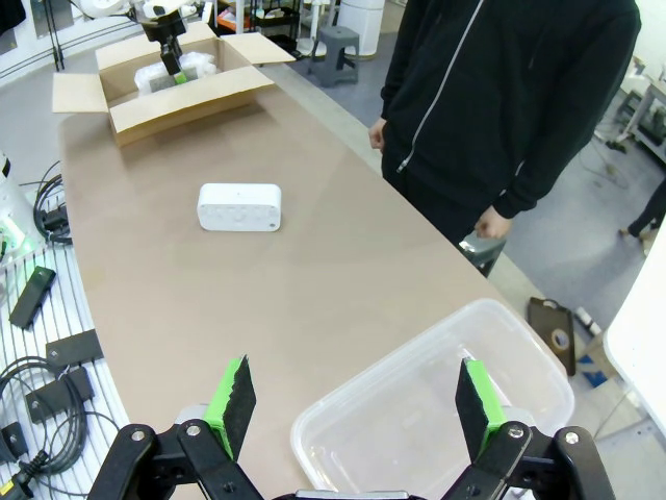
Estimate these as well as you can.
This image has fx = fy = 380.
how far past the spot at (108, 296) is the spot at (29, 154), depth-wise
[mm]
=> That's about 1375 millimetres.
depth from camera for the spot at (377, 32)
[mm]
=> About 2941 millimetres.
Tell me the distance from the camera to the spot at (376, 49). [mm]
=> Around 3113 millimetres.
